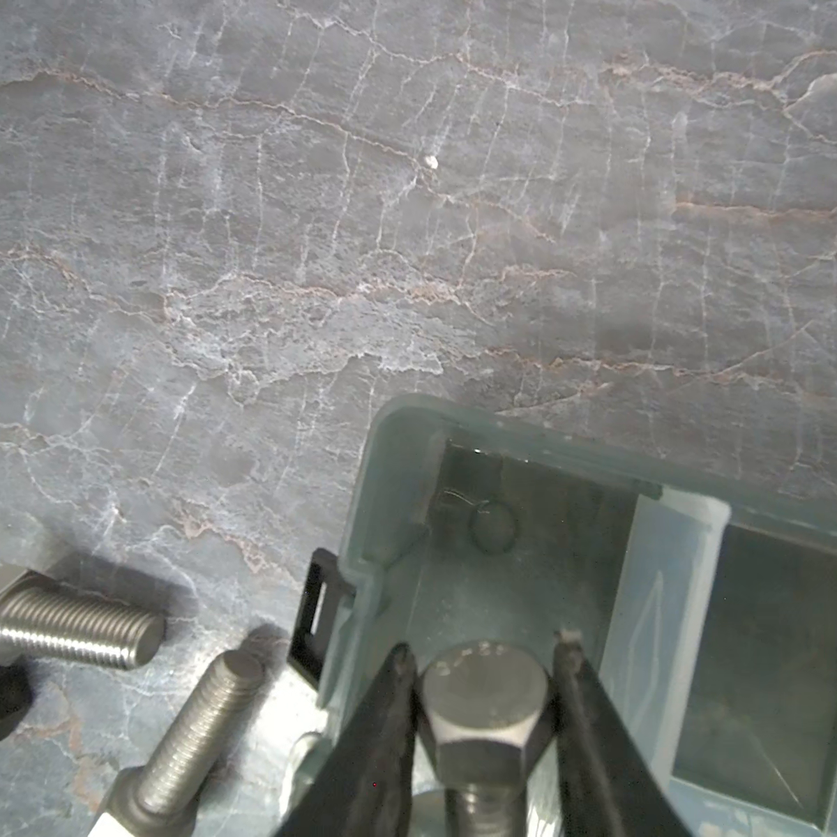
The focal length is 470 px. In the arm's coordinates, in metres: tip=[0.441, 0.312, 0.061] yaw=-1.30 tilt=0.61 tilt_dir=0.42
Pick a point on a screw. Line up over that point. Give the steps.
Screw: pixel (486, 713)
Where the gripper would land: (479, 675)
Gap right in the picture ≈ 0.004 m
Gap up in the picture ≈ 0.003 m
Picture right, in the arm's axes = (cos(yaw), sin(yaw)) = (cos(-1.30), sin(-1.30)) = (0.267, -0.964)
Picture up, in the arm's axes = (-sin(yaw), cos(yaw)) = (0.964, 0.267)
Move = gap right × picture right + gap up × picture up = 0.004 × (0.267, -0.964) + 0.003 × (0.964, 0.267) = (0.004, -0.003) m
Target = tip + move = (0.441, 0.312) + (0.004, -0.003) = (0.445, 0.309) m
Length of the move = √(0.004² + (-0.003)²) = 0.005 m
Already lined up (within 0.02 m)? 0.005 < 0.02, so yes
